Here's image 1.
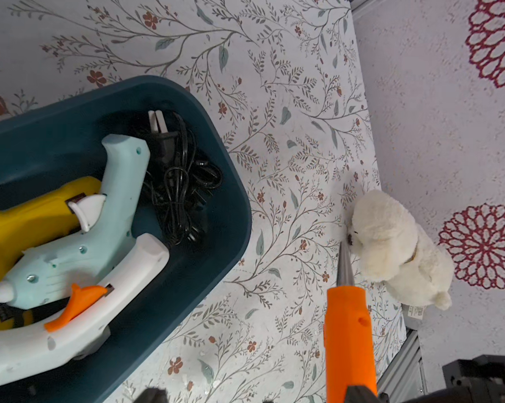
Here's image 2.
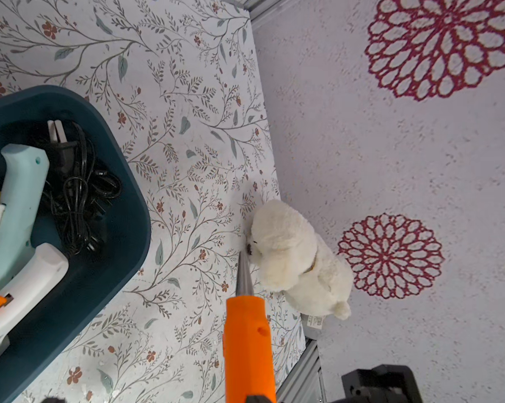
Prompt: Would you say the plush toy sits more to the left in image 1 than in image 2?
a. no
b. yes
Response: a

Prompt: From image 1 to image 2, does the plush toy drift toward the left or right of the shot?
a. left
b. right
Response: a

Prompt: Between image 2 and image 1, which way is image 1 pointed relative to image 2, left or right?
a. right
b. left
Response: b

